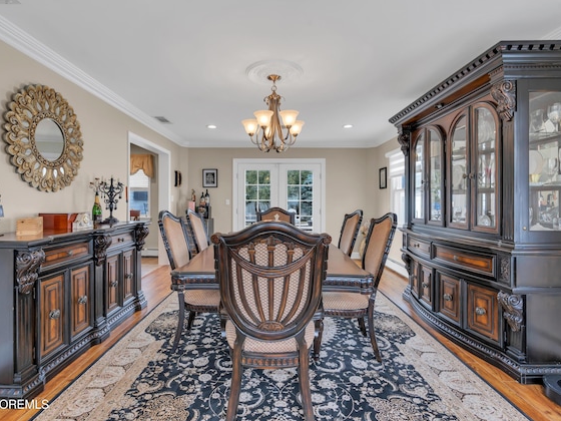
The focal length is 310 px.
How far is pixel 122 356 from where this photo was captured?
2331 mm

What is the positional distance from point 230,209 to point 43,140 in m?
4.11

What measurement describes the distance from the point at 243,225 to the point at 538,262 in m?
4.96

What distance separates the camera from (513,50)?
80.1 inches

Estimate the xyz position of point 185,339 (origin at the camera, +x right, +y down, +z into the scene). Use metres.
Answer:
(-0.81, 1.09, 2.64)

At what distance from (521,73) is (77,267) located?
3390 mm

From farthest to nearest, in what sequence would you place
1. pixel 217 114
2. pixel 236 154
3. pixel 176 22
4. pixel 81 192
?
pixel 236 154
pixel 217 114
pixel 81 192
pixel 176 22

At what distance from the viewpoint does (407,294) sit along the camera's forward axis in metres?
3.79

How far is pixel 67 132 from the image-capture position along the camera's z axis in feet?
8.94

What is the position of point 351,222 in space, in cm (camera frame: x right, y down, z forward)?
(69, 11, 312)

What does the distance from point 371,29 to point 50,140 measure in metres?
2.64

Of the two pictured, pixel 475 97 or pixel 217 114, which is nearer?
pixel 475 97

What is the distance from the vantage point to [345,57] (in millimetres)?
2617

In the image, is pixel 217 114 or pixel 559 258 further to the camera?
pixel 217 114

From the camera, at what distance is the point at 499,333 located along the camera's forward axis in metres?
2.26

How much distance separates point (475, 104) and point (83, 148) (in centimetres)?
352

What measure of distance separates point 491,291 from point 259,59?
253 centimetres

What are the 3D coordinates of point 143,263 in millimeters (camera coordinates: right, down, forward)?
(-2617, 1004, 5902)

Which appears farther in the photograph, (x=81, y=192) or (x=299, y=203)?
(x=299, y=203)

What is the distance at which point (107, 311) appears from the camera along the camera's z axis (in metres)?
2.77

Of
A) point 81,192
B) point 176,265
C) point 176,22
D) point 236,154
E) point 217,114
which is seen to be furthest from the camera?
point 236,154

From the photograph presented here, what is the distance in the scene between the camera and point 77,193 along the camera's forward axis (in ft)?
9.71

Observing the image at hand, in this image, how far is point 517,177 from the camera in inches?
84.3
